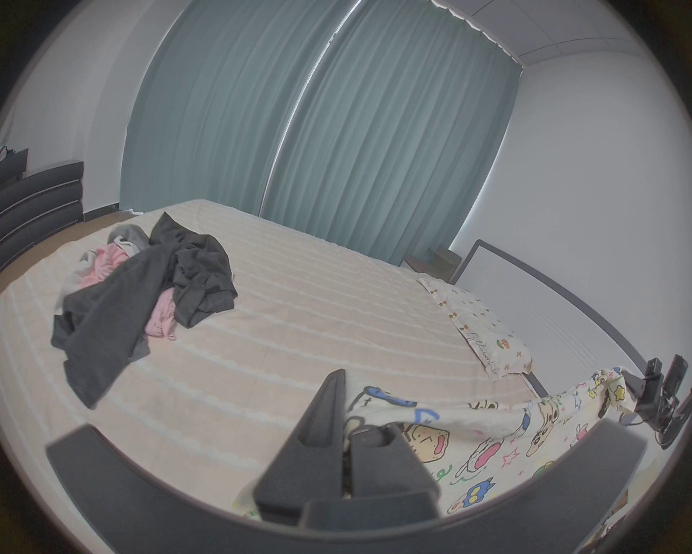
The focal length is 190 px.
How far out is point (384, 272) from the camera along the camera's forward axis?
105.1 cm

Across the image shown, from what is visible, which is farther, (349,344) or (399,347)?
(399,347)

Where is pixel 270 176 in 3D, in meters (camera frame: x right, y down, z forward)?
(-0.543, -0.734, 1.210)

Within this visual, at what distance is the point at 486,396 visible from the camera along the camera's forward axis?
17.16 inches

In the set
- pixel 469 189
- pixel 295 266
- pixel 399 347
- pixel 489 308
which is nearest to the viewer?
pixel 399 347

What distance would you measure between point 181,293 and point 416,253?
171.5 cm

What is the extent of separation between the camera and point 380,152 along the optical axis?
3.935 feet

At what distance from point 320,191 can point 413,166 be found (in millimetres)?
745

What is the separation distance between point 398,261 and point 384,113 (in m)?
1.235

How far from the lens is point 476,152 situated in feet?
3.903

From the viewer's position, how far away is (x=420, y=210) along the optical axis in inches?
57.38

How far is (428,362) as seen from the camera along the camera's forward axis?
50.7 centimetres

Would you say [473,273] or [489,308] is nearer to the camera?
[489,308]

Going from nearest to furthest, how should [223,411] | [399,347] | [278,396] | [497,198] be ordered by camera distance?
[223,411] → [278,396] → [399,347] → [497,198]

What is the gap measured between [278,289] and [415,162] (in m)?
1.382

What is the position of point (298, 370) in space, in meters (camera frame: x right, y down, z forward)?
(-0.091, 0.187, 0.342)

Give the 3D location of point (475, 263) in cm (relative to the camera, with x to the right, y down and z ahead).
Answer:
(97.9, -9.9, 122.0)

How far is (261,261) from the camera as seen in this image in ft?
2.128

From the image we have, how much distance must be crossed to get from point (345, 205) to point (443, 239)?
37.76 inches

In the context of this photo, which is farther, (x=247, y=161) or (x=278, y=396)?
(x=247, y=161)

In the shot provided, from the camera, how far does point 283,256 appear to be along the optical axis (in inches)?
29.63

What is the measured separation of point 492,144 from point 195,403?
7.374ft

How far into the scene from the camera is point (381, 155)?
47.56 inches
